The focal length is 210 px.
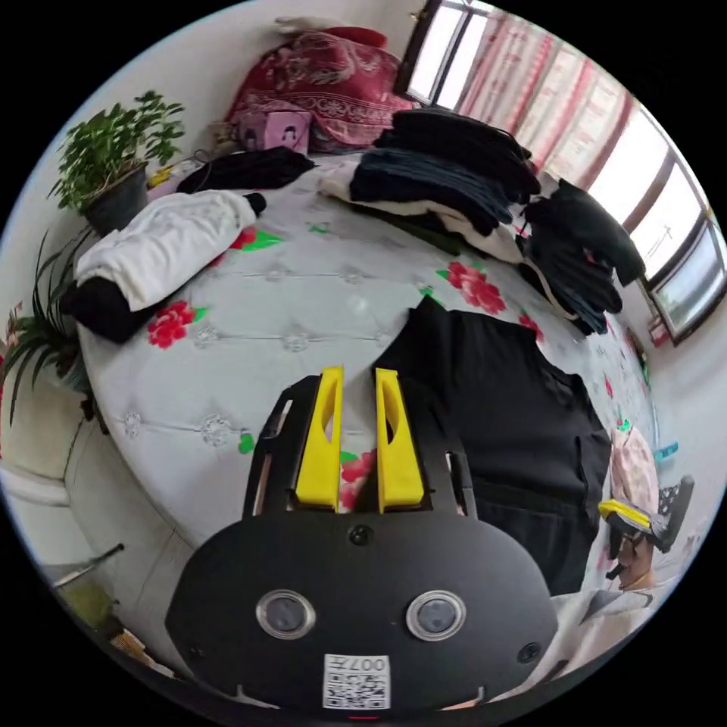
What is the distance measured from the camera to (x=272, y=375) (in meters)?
0.220

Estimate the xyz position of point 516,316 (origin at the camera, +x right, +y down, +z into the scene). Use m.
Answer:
(0.318, -0.113, 0.378)

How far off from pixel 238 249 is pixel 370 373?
0.304 metres

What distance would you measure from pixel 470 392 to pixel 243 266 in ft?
1.244

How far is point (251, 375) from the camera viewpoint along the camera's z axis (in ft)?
0.699

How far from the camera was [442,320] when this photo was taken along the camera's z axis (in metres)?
0.287

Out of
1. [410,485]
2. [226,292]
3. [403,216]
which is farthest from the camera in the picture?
[403,216]

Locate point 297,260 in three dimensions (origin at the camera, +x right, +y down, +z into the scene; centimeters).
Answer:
(-10.6, -17.1, 30.1)

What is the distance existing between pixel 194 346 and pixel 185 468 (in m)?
0.141

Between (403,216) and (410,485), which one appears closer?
(410,485)

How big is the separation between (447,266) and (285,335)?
34.2cm

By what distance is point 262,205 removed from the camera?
1.040 ft

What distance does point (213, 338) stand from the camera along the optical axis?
0.722 ft

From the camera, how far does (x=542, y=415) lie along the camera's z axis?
282mm

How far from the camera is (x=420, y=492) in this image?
6.2 cm

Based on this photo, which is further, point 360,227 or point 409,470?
point 360,227

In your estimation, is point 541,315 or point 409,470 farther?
point 541,315

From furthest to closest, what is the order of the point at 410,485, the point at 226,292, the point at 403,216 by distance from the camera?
the point at 403,216 > the point at 226,292 > the point at 410,485

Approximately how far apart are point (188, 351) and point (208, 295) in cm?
8.9

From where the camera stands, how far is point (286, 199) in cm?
38.4

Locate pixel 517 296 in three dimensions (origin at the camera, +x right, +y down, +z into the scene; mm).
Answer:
(363, -175, 417)

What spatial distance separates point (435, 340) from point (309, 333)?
0.161 m

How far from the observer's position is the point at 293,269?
0.292 metres
